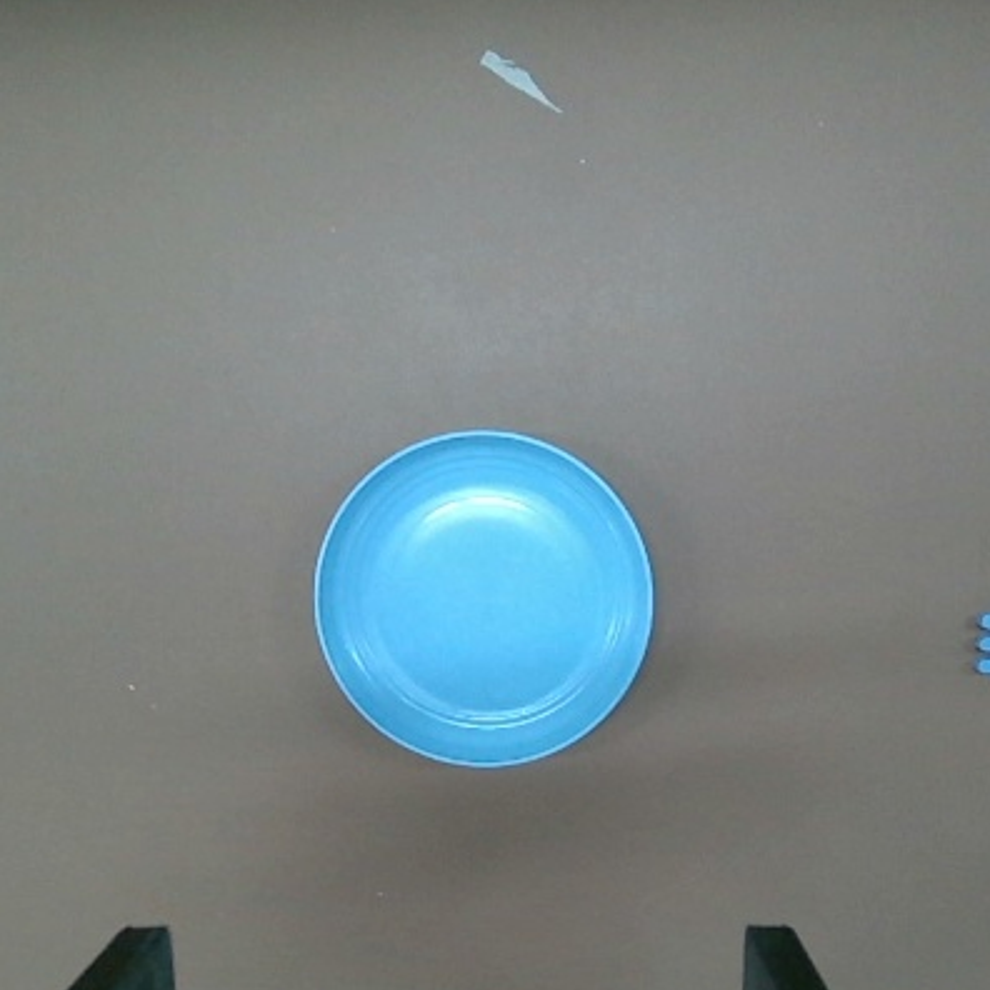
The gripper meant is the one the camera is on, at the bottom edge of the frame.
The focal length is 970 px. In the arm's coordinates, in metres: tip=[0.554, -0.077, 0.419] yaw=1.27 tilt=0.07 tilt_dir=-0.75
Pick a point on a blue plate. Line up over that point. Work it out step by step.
Blue plate: at (483, 586)
Spot straight below the gripper: (527, 581)
Gap right in the picture ~ -0.027 m
Gap up in the picture ~ -0.002 m
Picture right, in the arm's axes = (cos(yaw), sin(yaw)) = (cos(1.27), sin(1.27)) = (0.296, 0.955)
Picture up, in the arm's axes = (-sin(yaw), cos(yaw)) = (-0.955, 0.296)
Move = gap right * picture right + gap up * picture up = -0.027 * (0.296, 0.955) + (-0.002) * (-0.955, 0.296) = (-0.006, -0.026) m
Target = tip + move = (0.554, -0.077) + (-0.006, -0.026) = (0.548, -0.103) m
Distance to move = sqrt((-0.006)**2 + (-0.026)**2) = 0.027 m
Lined up before moving (within 0.02 m)? 0.027 >= 0.02, so no
